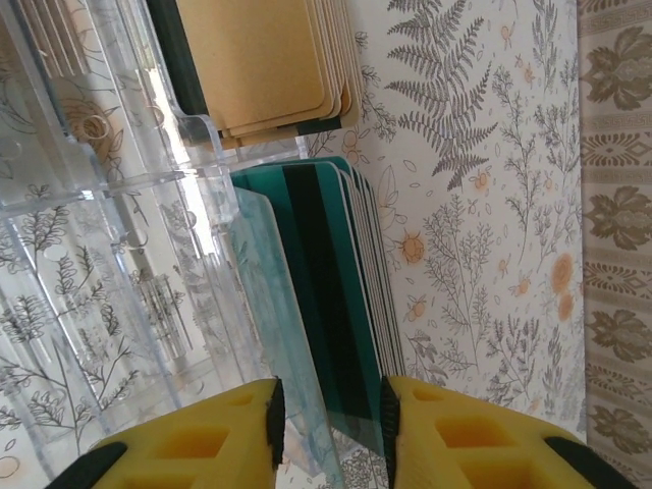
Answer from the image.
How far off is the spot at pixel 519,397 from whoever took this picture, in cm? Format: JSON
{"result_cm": 38.2}

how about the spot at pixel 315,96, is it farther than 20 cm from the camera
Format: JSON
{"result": false}

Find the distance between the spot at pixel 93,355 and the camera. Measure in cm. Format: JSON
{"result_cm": 17.2}

